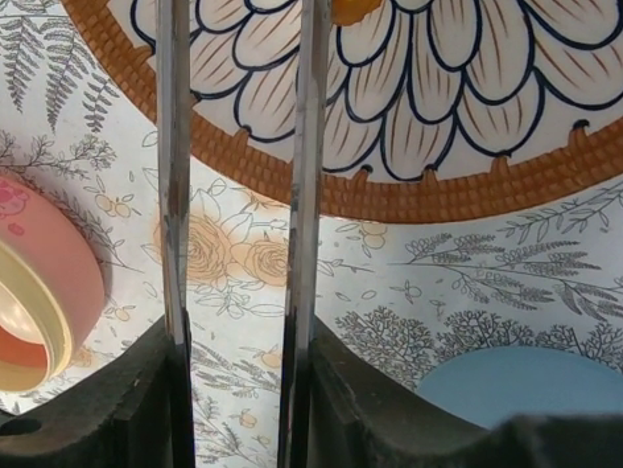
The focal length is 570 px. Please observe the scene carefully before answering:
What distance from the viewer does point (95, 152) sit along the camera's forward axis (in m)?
0.251

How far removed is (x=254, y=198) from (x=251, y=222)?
0.49 inches

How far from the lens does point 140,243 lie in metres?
0.277

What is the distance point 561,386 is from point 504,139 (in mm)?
118

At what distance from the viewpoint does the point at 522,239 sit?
0.225 meters

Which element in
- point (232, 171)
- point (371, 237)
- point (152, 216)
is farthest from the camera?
point (152, 216)

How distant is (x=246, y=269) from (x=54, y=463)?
22.7 centimetres

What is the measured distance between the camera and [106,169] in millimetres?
255

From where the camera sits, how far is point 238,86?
19.3 cm

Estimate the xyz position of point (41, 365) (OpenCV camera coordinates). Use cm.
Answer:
(-14.5, 7.1, 29.0)

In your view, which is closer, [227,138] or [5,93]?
[227,138]

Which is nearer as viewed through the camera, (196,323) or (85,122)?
(85,122)

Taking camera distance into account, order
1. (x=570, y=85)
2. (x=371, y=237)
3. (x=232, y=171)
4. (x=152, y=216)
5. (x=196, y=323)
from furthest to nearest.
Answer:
(x=196, y=323) > (x=152, y=216) > (x=371, y=237) > (x=232, y=171) > (x=570, y=85)

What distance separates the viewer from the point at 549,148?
0.172 metres

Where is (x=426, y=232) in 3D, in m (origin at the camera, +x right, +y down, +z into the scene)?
(0.045, -0.001, 0.233)

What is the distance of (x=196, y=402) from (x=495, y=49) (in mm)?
263

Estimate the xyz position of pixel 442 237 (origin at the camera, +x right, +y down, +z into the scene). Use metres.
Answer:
(0.051, 0.001, 0.232)

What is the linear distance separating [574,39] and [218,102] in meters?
0.107

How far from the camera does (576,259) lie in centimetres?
22.4

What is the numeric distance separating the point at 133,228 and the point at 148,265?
0.023 metres

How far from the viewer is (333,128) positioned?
0.636 feet

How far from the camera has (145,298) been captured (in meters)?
0.300
